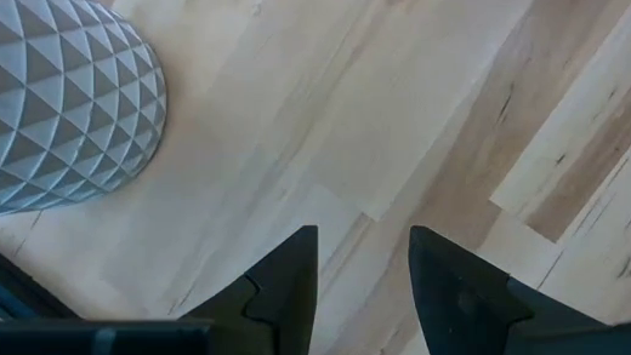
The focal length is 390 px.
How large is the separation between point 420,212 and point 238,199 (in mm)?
113

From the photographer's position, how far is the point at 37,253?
0.283 metres

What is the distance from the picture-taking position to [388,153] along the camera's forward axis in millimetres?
232

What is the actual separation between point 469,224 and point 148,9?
24.4 cm

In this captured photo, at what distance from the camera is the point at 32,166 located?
17.2 cm

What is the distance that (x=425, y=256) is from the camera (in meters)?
0.089

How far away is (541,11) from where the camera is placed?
0.212 meters

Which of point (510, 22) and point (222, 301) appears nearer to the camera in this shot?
point (222, 301)

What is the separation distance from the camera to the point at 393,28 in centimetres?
22.9

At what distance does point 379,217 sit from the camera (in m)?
0.235

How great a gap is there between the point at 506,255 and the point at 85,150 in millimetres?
231

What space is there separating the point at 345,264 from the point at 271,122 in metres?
0.099

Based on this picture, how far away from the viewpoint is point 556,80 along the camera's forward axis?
0.212m

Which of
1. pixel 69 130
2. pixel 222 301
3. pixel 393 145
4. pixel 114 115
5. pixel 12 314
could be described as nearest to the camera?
pixel 222 301

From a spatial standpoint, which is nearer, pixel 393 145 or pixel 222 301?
pixel 222 301

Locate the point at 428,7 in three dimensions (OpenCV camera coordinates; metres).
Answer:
(0.066, -0.099, 0.225)

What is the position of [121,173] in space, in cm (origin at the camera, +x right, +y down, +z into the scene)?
(-11.4, -0.2, 23.7)

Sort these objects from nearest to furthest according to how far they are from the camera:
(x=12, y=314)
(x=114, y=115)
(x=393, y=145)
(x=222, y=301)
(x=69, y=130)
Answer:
(x=222, y=301), (x=69, y=130), (x=114, y=115), (x=393, y=145), (x=12, y=314)

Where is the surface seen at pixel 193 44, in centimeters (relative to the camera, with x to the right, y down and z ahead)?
(-7.8, -8.6, 25.5)

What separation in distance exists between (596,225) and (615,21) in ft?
0.370

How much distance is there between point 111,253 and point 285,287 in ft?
0.801

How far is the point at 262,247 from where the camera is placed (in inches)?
9.84

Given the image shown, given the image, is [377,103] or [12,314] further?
[12,314]
